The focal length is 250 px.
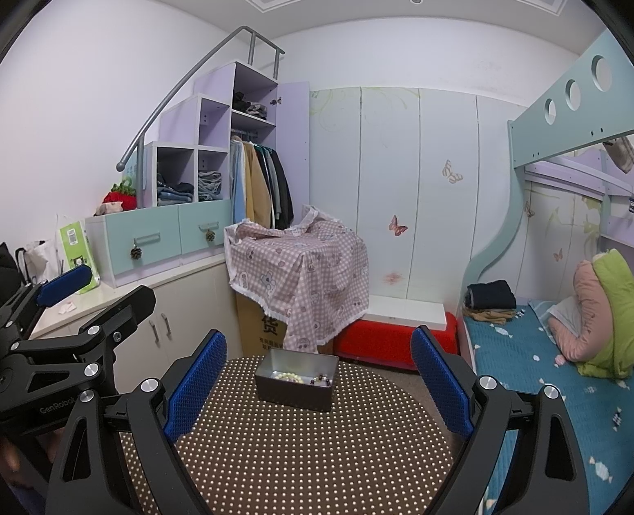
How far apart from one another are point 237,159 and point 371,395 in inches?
52.89

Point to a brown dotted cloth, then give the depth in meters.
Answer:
(312, 455), 0.304 meters

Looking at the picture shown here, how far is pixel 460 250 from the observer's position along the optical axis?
1.472m

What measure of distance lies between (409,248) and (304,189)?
83.2cm

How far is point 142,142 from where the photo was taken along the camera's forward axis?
80.8 cm

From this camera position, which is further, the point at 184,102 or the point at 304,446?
the point at 184,102

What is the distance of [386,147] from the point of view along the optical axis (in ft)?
4.971

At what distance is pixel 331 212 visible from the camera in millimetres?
1763

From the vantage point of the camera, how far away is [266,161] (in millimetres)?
1508

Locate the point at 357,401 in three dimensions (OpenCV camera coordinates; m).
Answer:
(0.079, 0.279, 0.430)

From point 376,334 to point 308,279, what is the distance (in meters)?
0.638

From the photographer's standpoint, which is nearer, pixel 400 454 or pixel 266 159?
pixel 400 454

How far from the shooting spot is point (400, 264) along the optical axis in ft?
5.440

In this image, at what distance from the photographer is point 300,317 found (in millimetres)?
1047

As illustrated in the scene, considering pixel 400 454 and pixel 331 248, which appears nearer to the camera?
pixel 400 454

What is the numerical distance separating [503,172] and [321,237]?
4.200 ft

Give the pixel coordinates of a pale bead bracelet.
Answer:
(286, 376)

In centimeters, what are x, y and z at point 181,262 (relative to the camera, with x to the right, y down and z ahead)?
(-64.7, 2.2, 108.6)

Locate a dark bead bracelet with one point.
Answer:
[320,380]

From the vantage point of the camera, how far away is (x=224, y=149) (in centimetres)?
126.1
